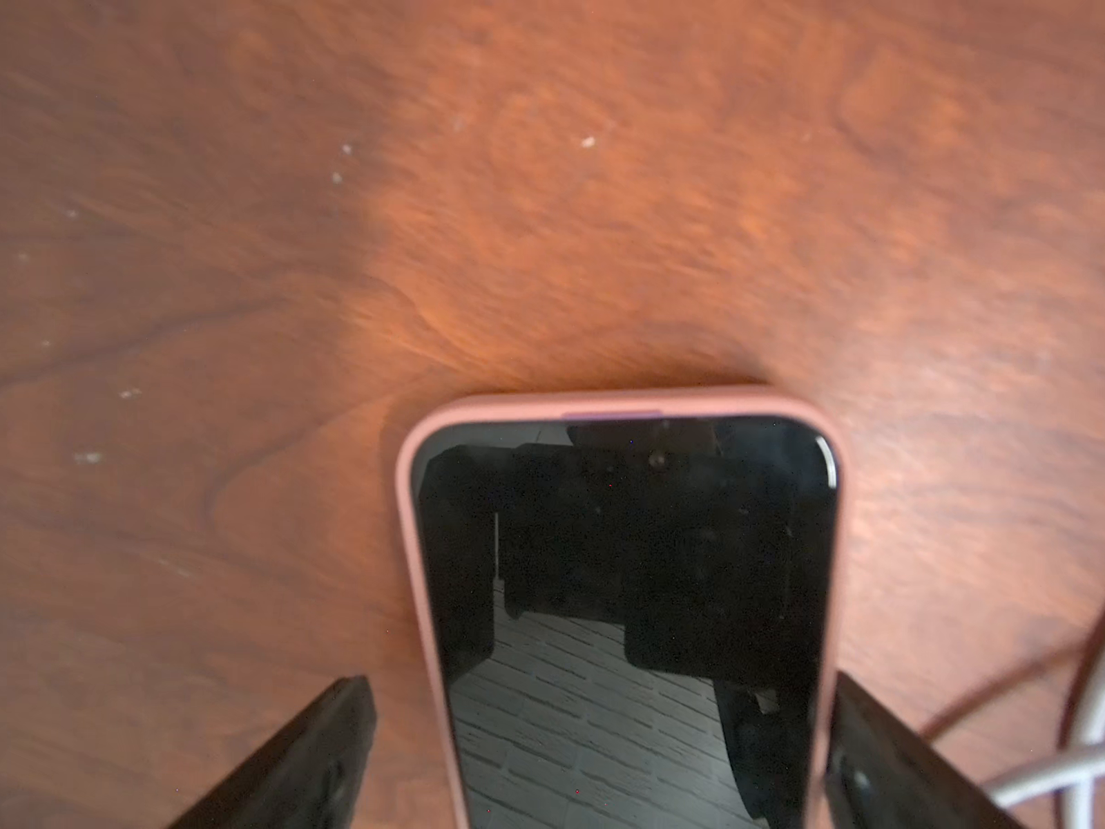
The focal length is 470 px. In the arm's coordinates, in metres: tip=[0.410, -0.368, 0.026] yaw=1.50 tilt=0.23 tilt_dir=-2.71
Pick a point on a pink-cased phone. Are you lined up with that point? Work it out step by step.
Pink-cased phone: pixel (622, 611)
Going straight down, the gripper lands at: (595, 684)
Gap right in the image ≈ 0.005 m
Gap up in the image ≈ 0.016 m
Image right, in the arm's axes = (cos(yaw), sin(yaw)) = (cos(1.50), sin(1.50)) = (0.071, 0.997)
Image up, in the arm's axes = (-sin(yaw), cos(yaw)) = (-0.997, 0.071)
Move = gap right × image right + gap up × image up = 0.005 × (0.071, 0.997) + 0.016 × (-0.997, 0.071) = (-0.016, 0.006) m
New position = tip + move = (0.410, -0.368) + (-0.016, 0.006) = (0.394, -0.362) m
Length of the move = √((-0.016)² + 0.006²) = 0.017 m
Lined up (within 0.02 m)? 0.017 < 0.02, so yes
